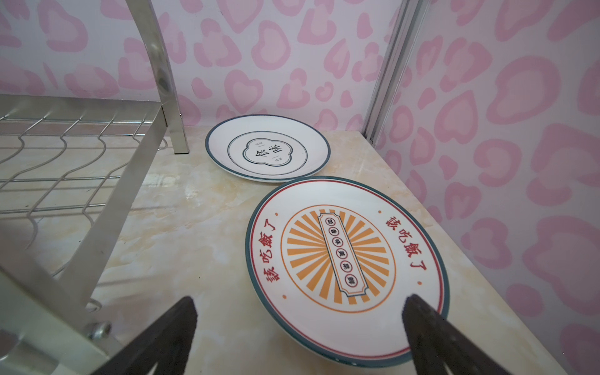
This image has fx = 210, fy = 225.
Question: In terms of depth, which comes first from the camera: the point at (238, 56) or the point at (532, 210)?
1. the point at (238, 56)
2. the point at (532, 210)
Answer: 2.

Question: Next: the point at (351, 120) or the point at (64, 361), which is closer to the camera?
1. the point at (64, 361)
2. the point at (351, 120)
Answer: 1.

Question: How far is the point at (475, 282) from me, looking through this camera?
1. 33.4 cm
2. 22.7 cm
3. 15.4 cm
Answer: 2.

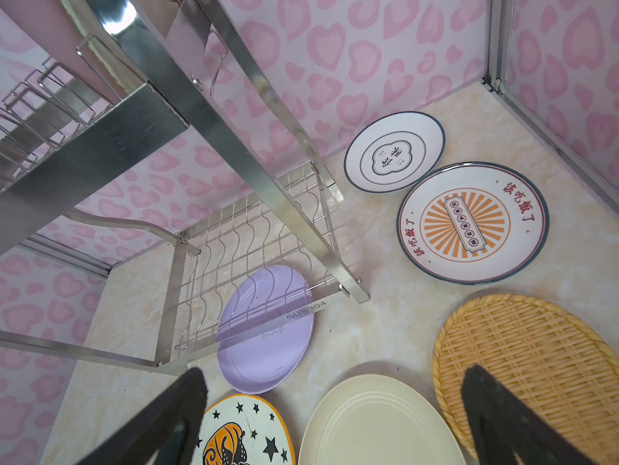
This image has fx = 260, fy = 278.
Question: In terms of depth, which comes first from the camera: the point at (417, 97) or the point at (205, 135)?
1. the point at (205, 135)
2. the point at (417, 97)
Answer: 1.

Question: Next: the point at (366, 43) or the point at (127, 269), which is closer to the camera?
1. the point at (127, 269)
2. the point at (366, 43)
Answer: 2.

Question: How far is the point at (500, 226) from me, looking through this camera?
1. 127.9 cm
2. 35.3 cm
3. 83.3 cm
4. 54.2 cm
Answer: 2.

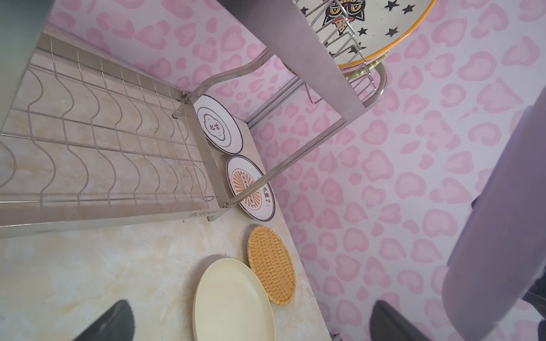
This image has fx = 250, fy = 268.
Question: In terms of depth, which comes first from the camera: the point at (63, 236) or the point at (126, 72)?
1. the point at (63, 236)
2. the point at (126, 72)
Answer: 1.

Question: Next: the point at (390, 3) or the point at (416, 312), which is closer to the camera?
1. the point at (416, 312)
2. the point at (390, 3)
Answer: 2.

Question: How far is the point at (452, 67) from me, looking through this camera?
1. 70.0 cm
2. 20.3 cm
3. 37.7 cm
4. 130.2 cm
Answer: 1.

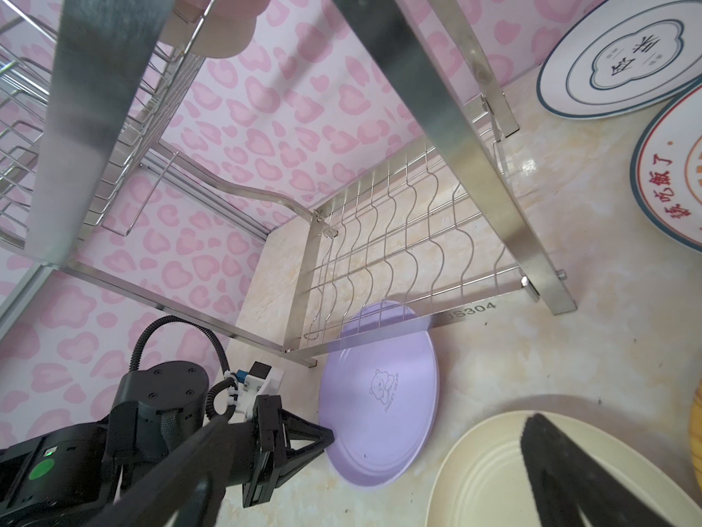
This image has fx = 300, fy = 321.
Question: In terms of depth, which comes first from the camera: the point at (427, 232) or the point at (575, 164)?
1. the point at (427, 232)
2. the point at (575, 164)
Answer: 2.

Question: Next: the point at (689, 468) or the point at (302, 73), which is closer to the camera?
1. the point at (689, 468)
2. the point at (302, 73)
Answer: 1.

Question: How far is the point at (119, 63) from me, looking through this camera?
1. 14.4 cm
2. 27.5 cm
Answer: 1.

